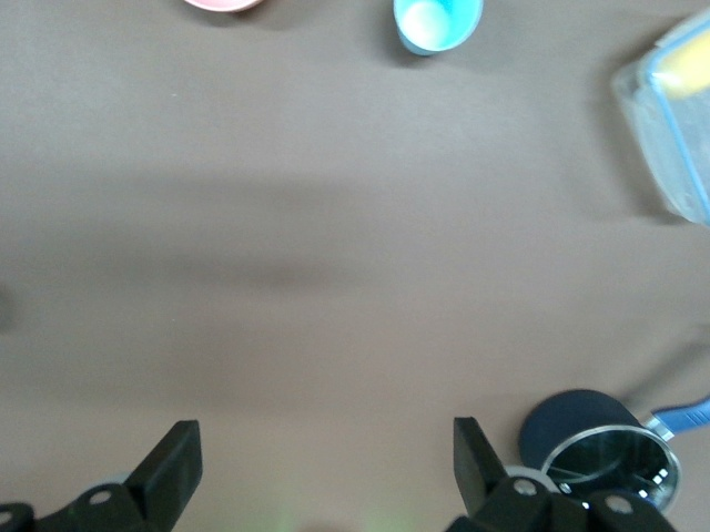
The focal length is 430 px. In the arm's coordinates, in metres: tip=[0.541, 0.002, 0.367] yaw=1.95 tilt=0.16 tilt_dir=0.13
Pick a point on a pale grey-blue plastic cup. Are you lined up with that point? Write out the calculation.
Pale grey-blue plastic cup: at (433, 27)
Spot straight below the gripper: (357, 234)
Offset right in the image ≈ 0.082 m
Offset up in the image ≈ 0.226 m
Image right, in the arm's axes = (cos(yaw), sin(yaw)) = (cos(1.95), sin(1.95)) = (-0.370, 0.929)
Image up, in the arm's axes = (-sin(yaw), cos(yaw)) = (-0.929, -0.370)
Move = offset right · image right + offset up · image up = 0.082 · (-0.370, 0.929) + 0.226 · (-0.929, -0.370) = (-0.240, -0.007) m
New position = tip + move = (0.541, 0.002) + (-0.240, -0.007) = (0.301, -0.005) m
Length of the move = √((-0.240)² + (-0.007)²) = 0.240 m
Lined up (within 0.02 m)? 0.240 ≥ 0.02, so no
